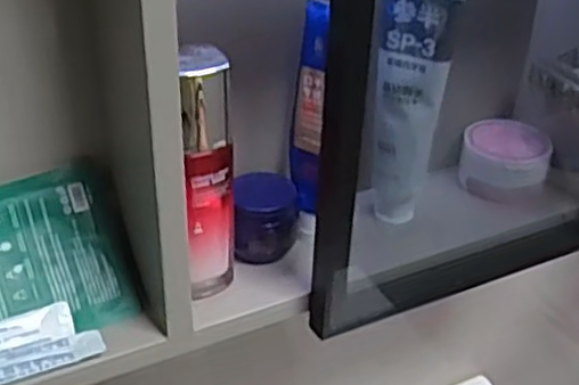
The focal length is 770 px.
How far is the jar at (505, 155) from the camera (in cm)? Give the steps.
Edge pixels: (459, 160), (550, 160)
True span ≈ 7.3 cm
Span in pixels = 550 - 459 = 91 px
Depth = focal length · true span / span in pixels = 770 · 7.3 / 91 = 61.8 cm
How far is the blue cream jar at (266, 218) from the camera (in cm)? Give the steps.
Edge pixels: (266, 172), (266, 264)
True span ≈ 6.4 cm
Span in pixels = 264 - 172 = 92 px
Depth = focal length · true span / span in pixels = 770 · 6.4 / 92 = 53.6 cm
